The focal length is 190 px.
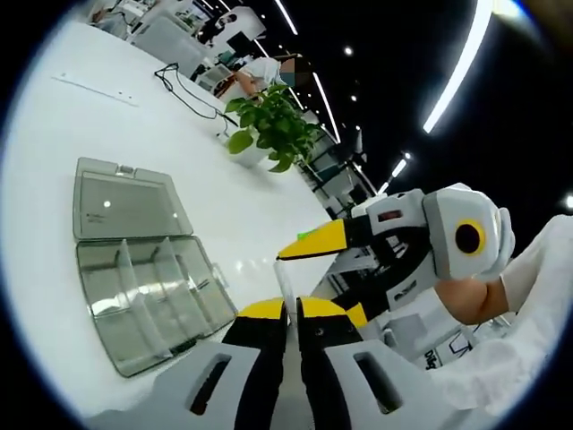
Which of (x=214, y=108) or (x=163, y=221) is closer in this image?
(x=163, y=221)

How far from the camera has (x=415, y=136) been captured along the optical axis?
115.97 inches

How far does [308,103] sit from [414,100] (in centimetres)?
326.4

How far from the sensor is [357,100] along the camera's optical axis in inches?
148.15

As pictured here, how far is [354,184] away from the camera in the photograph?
5140mm

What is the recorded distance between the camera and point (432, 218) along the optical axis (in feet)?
0.404

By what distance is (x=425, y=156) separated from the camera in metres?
3.030

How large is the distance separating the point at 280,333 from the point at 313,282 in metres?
0.517

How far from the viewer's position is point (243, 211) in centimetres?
46.7

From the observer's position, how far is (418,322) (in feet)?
5.055

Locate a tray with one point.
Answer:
(125,345)

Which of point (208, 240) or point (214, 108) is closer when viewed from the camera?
point (208, 240)

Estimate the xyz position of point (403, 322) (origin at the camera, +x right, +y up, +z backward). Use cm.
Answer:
(134.7, -129.1, -168.4)

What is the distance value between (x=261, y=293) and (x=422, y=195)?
1.003 ft

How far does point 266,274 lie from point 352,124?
5330 mm

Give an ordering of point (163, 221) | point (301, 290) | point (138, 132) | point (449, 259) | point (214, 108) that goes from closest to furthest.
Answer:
1. point (449, 259)
2. point (163, 221)
3. point (138, 132)
4. point (301, 290)
5. point (214, 108)

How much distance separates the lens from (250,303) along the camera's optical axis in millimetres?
289

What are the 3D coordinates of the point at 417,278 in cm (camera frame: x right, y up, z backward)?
(10.7, -5.4, -12.6)
